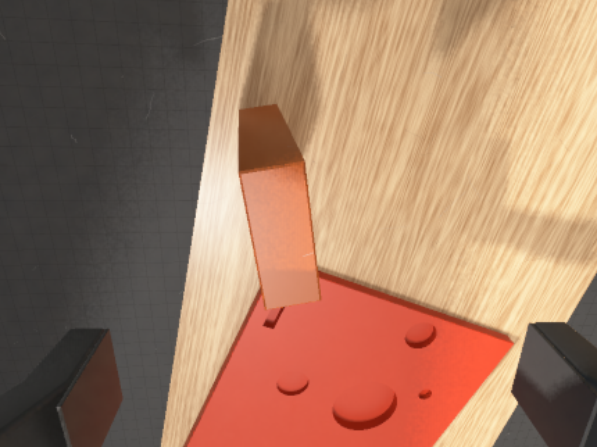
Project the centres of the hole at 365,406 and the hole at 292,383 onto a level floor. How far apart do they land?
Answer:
about 6.5 cm
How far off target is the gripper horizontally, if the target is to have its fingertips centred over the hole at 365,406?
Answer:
about 20.1 cm
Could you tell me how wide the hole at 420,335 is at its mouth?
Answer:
about 2.4 cm
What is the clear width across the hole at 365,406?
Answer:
about 5.2 cm
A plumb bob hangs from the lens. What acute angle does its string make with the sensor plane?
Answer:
about 65 deg
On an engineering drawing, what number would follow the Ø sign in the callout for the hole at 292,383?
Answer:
about 2.4 cm
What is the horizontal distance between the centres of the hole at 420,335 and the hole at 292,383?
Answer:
about 10.0 cm
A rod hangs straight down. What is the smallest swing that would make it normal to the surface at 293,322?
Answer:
about 0 deg
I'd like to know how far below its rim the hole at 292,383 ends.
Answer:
about 0.4 cm
